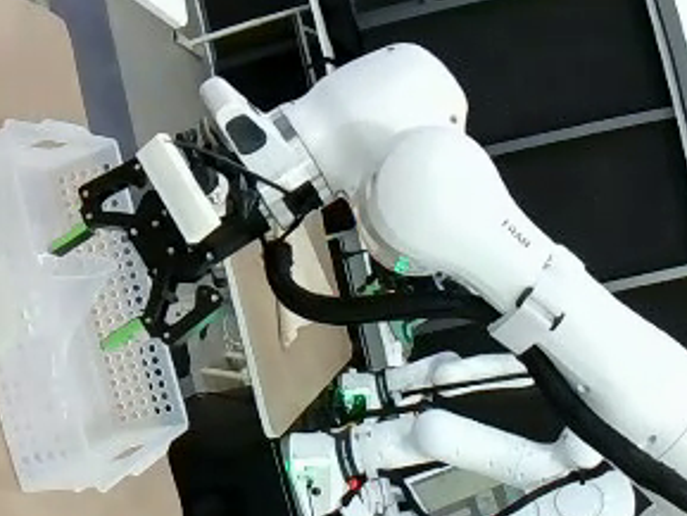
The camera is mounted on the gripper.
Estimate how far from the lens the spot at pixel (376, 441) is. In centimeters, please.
183.6 cm
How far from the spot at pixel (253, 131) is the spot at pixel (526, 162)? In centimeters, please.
414.5 cm
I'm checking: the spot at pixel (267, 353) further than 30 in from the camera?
Yes
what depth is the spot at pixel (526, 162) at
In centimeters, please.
460.2 cm
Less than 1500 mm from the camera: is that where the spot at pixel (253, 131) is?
Yes
